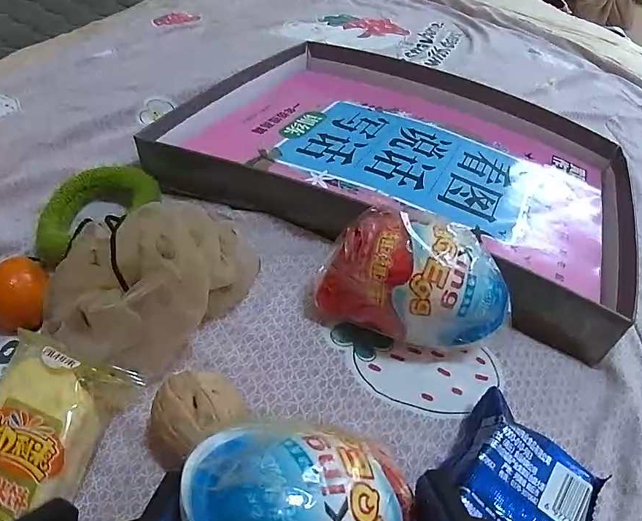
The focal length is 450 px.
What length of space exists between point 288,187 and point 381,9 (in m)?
0.545

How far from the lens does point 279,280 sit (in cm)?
20.9

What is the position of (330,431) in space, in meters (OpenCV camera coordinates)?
(0.003, 0.043, 0.108)

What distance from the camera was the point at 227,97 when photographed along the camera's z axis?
0.334 meters

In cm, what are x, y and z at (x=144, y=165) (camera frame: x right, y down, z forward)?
(-11.1, -6.6, 27.0)

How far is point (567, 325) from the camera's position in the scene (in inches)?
7.46

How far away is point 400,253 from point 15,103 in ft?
1.494

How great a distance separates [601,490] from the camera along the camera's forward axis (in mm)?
139

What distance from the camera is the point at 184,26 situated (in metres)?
0.537

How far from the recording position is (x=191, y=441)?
0.401 ft

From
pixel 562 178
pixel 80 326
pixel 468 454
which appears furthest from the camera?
pixel 562 178

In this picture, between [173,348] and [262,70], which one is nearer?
[173,348]

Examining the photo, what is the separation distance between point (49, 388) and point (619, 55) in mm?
1214

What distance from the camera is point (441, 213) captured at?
0.261 m

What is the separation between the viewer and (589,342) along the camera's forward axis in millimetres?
188

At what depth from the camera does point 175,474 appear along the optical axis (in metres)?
0.102

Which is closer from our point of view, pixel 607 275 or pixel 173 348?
pixel 173 348

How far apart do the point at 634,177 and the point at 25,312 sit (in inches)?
18.45

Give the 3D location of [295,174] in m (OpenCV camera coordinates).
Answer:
(-0.016, -0.055, 0.281)

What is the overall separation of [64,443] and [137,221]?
8.9cm

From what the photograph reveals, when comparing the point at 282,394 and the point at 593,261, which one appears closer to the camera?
the point at 282,394

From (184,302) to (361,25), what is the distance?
20.48 inches

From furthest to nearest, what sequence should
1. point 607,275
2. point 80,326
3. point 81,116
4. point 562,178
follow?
point 81,116 > point 562,178 > point 607,275 > point 80,326
